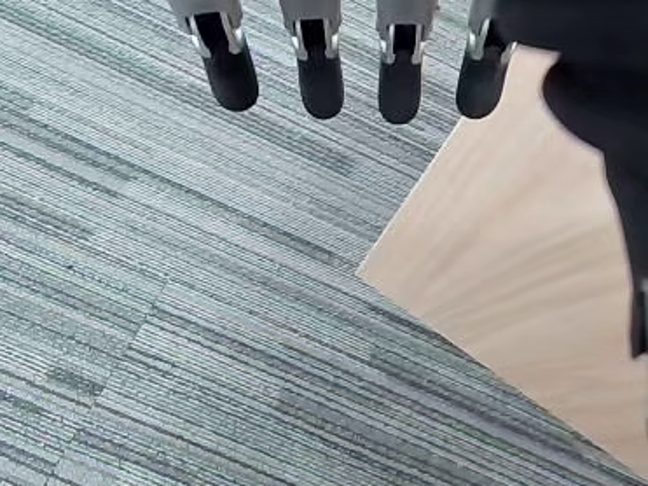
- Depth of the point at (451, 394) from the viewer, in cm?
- 57.0 centimeters
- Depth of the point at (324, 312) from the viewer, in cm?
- 58.4 centimeters
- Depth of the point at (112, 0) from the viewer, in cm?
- 68.3 centimeters
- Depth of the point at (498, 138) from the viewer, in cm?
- 27.6 centimeters
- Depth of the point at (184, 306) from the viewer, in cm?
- 56.5 centimeters
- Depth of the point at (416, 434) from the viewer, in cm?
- 55.2 centimeters
